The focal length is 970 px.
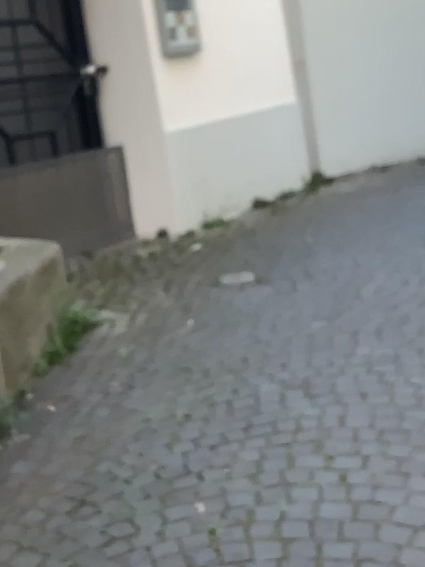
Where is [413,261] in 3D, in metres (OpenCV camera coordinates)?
(0.94, -0.11, 4.64)

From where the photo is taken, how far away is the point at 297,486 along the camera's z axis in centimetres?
263

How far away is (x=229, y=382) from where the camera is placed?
135 inches

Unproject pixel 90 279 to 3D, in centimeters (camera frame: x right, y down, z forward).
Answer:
(-61, -2, 487)

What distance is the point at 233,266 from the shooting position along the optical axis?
4.94m

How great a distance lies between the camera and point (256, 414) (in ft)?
10.3

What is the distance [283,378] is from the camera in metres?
3.42

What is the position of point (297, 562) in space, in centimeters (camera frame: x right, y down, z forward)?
(19, 63, 228)

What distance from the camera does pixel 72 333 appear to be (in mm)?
3933

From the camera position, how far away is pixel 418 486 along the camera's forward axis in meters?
2.58

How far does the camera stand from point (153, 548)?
7.86 ft

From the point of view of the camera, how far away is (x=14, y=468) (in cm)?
292
